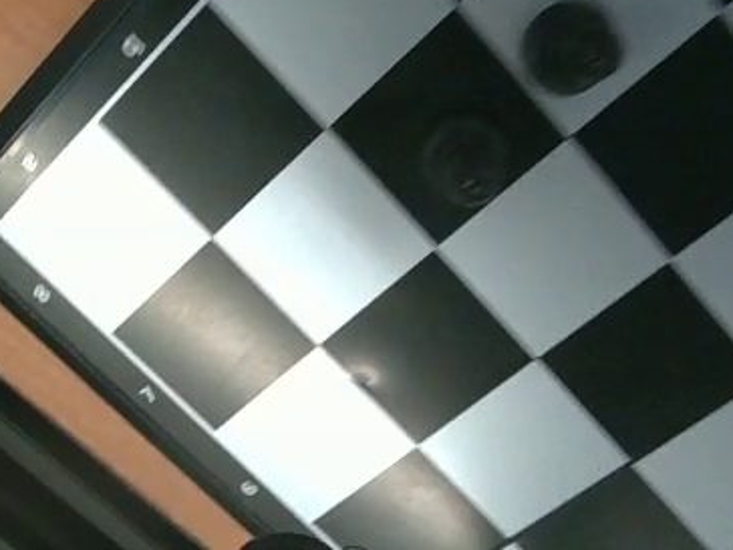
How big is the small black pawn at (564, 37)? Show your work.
Actual span ≈ 1.6 cm
Edge pixels: (548, 7), (591, 87)
Apparent span = √((591 - 548)² + (87 - 7)²) = 91 px
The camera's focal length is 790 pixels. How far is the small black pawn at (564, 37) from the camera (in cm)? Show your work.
Depth = focal length · actual span / apparent span = 790 · 1.6 / 91 = 13.9 cm
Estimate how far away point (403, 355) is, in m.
0.164
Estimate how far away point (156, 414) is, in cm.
17.6
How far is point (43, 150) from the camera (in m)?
0.156
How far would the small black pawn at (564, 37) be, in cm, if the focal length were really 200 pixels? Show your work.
Depth = focal length · actual span / apparent span = 200 · 1.6 / 91 = 3.5 cm
